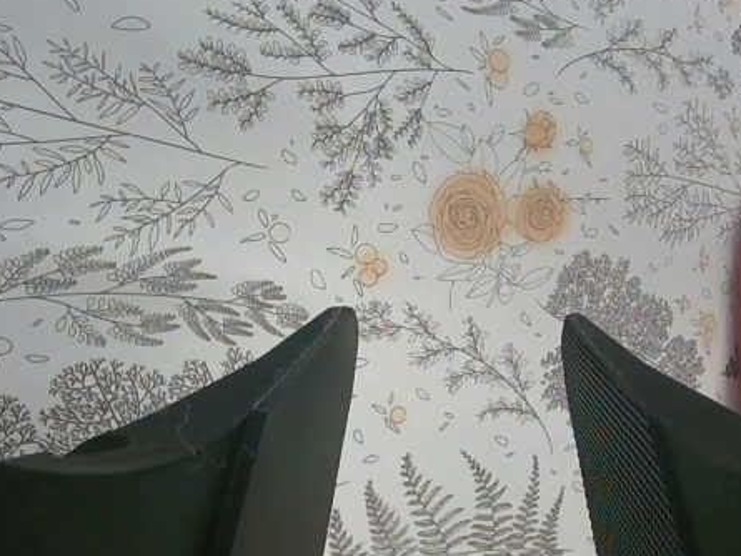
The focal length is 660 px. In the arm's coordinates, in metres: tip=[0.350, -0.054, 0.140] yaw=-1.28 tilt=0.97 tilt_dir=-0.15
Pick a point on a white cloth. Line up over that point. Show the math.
White cloth: pixel (192, 92)
Where the gripper would land: (288, 283)
Gap right in the image: about -0.035 m
Gap up in the image: about 0.070 m
Image right, in the arm's axes = (cos(yaw), sin(yaw)) = (cos(-1.28), sin(-1.28)) = (0.287, -0.958)
Image up, in the arm's axes = (-sin(yaw), cos(yaw)) = (0.958, 0.287)
Move = gap right * image right + gap up * image up = -0.035 * (0.287, -0.958) + 0.070 * (0.958, 0.287) = (0.057, 0.054) m
New position = tip + move = (0.350, -0.054) + (0.057, 0.054) = (0.407, 0.000) m
Length of the move = sqrt(0.057^2 + 0.054^2) = 0.079 m
Lined up before the move (within 0.02 m)? 0.079 >= 0.02, so no
